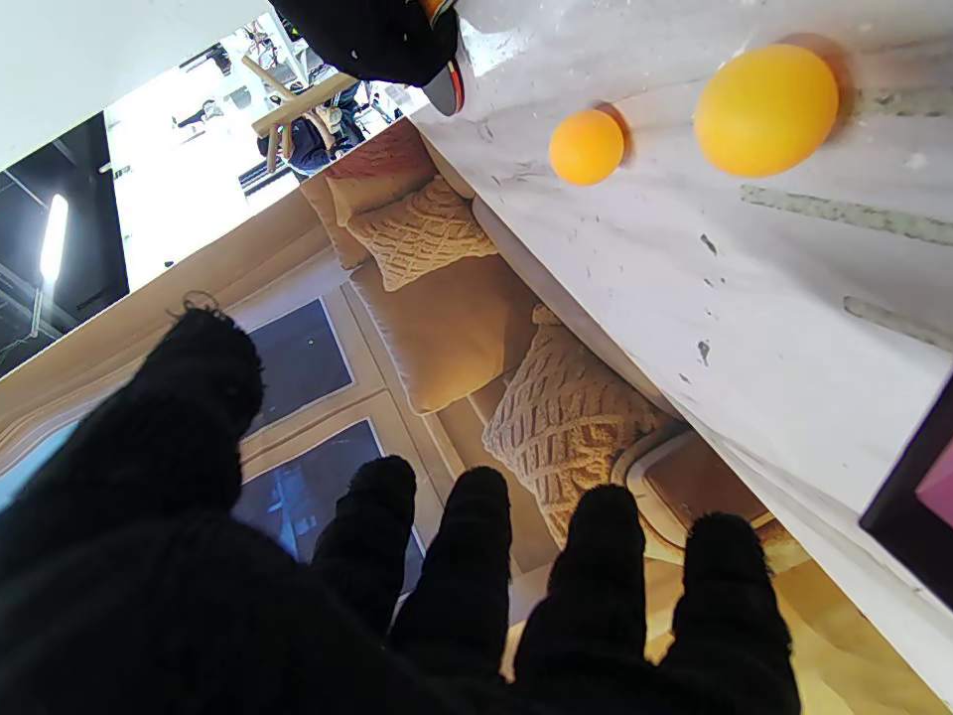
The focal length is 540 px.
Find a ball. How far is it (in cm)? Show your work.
Location: (768, 97)
Edges: (739, 56), (793, 165)
Size in pixels = √((793 − 739)² + (165 − 56)²) = 122 px
Real size ≈ 3.8 cm
Distance from the camera = focal length × real size / size in pixels = 540 × 3.8 / 122 = 16.8 cm
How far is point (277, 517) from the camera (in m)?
0.631
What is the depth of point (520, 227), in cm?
57.1
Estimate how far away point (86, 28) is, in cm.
97.6
